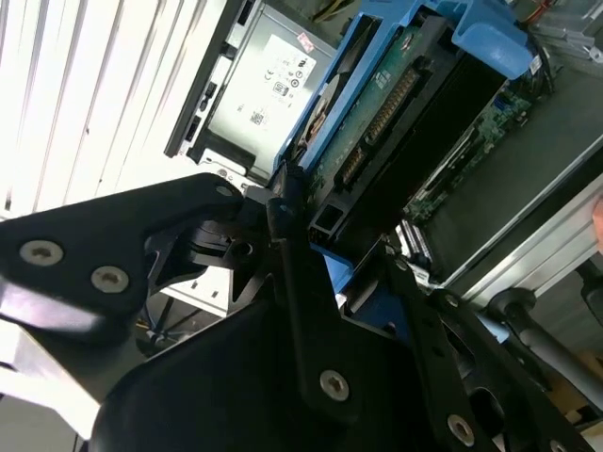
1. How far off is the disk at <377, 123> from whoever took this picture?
From the viewpoint of this photo, the disk at <377, 123> is 11.2 cm away.
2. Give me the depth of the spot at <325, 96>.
Along the camera's viewing axis, the spot at <325, 96> is 17.7 cm out.
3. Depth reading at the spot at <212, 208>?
The spot at <212, 208> has a depth from the camera of 10.2 cm.
